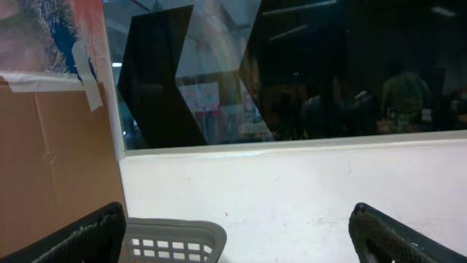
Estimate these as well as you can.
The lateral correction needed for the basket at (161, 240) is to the left.
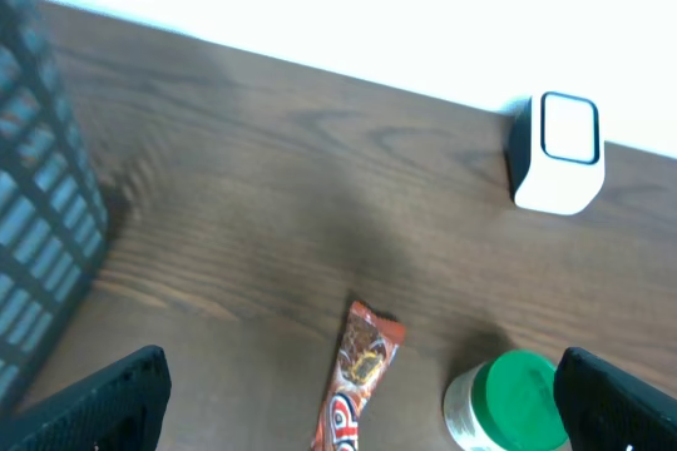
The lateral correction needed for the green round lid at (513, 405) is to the right.
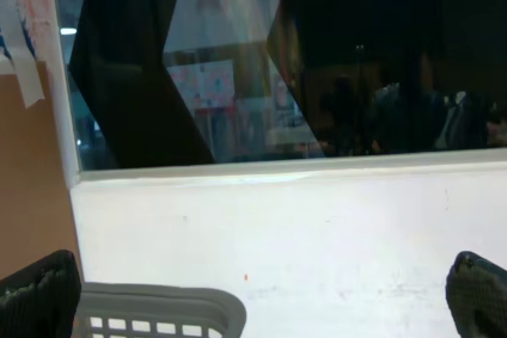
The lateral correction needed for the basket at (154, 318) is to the left.
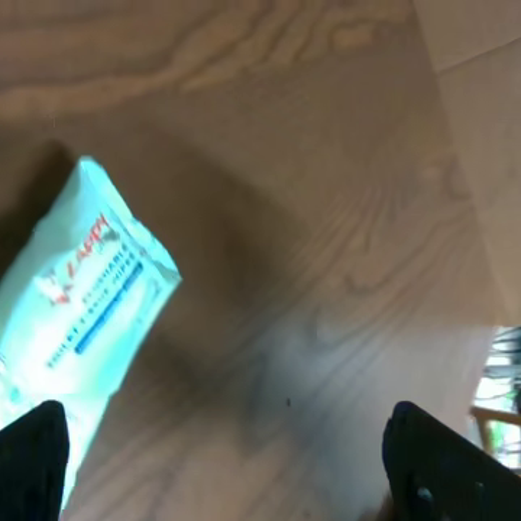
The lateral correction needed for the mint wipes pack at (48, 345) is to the left.
